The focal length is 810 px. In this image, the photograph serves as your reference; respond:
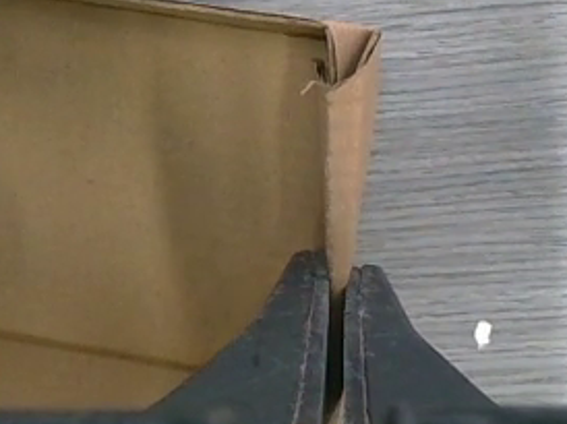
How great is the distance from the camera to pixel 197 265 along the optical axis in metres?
0.17

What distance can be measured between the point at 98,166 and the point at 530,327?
0.10m

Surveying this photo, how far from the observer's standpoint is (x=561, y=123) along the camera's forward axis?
0.556 ft

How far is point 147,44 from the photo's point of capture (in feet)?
0.54

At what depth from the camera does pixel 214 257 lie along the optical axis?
17.0cm

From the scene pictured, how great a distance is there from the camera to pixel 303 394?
9.1cm

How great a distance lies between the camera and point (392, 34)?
176 mm

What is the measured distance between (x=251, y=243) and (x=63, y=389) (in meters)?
0.05

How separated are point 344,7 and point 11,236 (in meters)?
0.09

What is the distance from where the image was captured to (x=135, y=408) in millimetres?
170

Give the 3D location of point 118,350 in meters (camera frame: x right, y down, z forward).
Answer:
(-0.035, 0.030, 0.180)

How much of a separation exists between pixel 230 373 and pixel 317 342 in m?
0.01

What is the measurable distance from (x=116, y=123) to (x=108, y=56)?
0.044 ft

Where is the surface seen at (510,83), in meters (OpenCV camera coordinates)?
(0.049, -0.028, 0.172)

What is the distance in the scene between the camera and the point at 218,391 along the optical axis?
0.09 meters

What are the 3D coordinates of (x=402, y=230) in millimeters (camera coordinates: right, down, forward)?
(26, 4, 174)

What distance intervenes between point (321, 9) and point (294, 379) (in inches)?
4.21

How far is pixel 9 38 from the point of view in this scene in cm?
17.0
